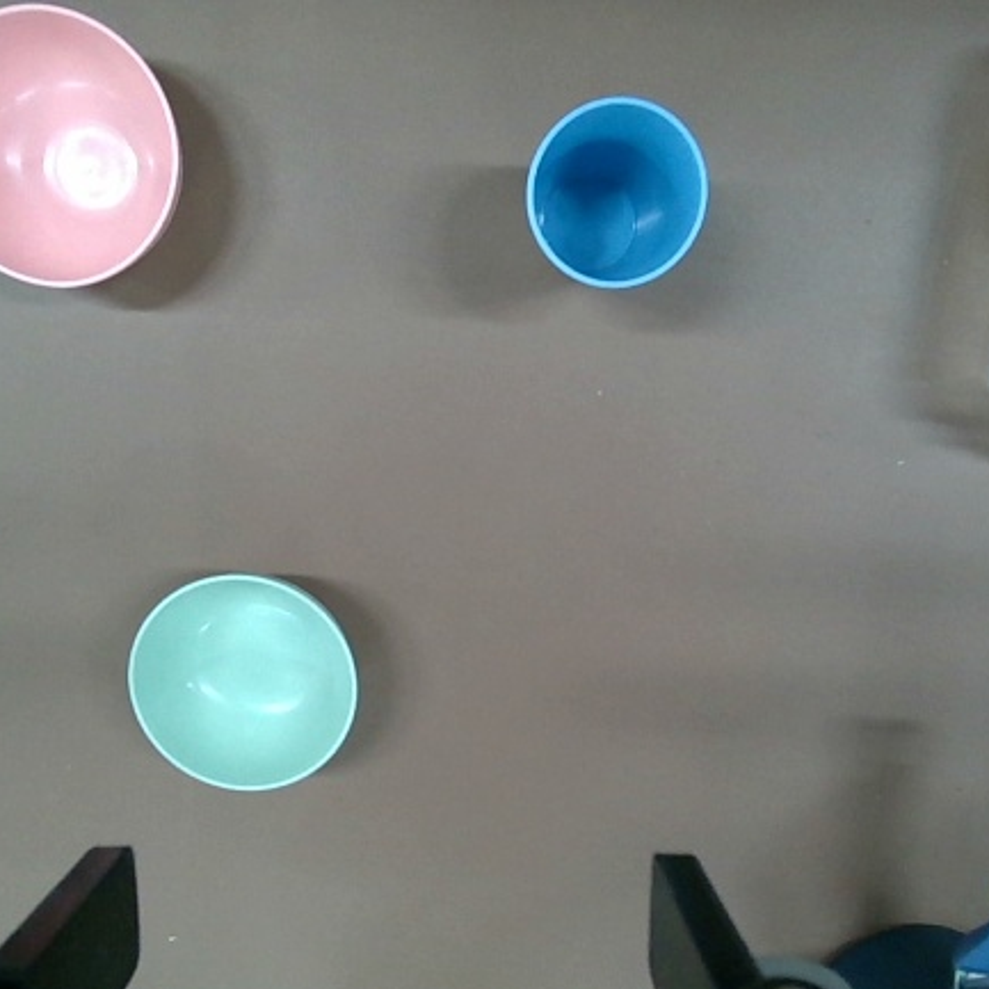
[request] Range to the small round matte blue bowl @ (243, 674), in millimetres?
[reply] 561 mm
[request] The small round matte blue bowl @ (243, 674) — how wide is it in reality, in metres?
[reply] 0.133 m
